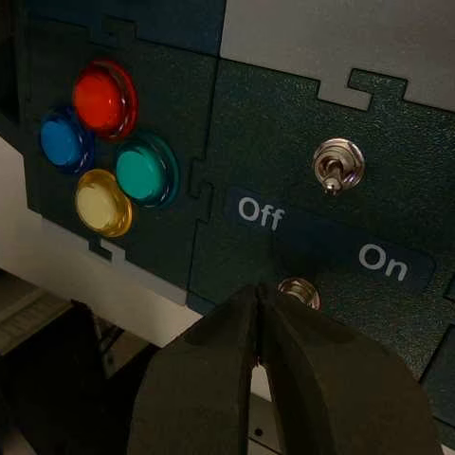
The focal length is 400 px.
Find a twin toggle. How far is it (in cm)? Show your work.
Pixel: (336, 168)
Edge pixels: (328, 139), (348, 188)
Size in pixels = sqrt((348 - 328)**2 + (188 - 139)**2) = 53 px
Actual size ~ 1.7 cm
Depth = focal length * actual size / size in pixels = 400 * 1.7 / 53 = 12.8 cm
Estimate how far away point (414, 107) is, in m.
0.117
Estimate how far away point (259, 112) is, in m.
0.143
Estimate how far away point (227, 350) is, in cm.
8.7
